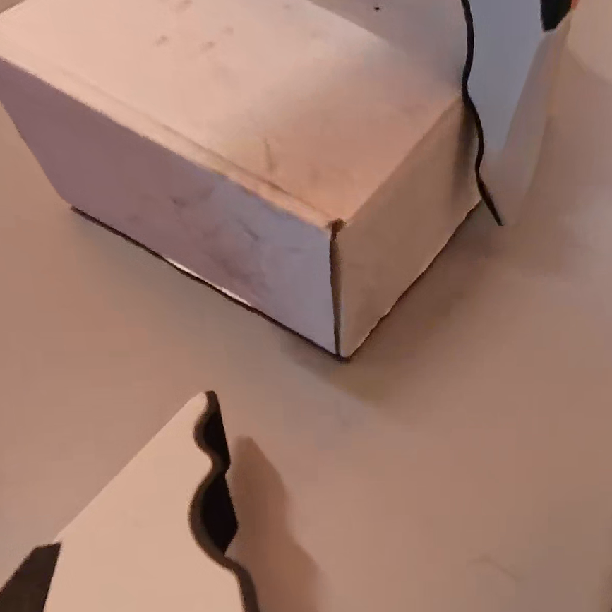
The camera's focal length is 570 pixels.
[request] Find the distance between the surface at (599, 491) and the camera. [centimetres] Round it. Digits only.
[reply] 15
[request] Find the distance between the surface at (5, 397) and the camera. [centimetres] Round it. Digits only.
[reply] 18
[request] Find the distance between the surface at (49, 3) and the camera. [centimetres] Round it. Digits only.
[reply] 19
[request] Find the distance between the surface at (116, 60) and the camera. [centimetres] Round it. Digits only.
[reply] 18
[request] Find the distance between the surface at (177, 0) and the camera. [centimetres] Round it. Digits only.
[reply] 19
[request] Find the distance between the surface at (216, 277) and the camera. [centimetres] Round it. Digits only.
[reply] 19
